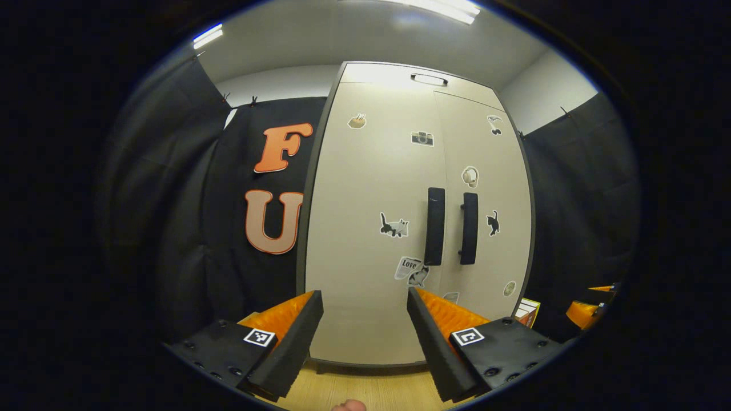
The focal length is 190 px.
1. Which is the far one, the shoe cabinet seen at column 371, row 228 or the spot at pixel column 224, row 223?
the spot at pixel column 224, row 223
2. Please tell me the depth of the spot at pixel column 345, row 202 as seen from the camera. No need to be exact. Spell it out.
thirty-one centimetres
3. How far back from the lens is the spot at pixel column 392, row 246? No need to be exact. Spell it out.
thirty centimetres
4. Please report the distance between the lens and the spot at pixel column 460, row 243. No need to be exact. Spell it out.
thirty centimetres
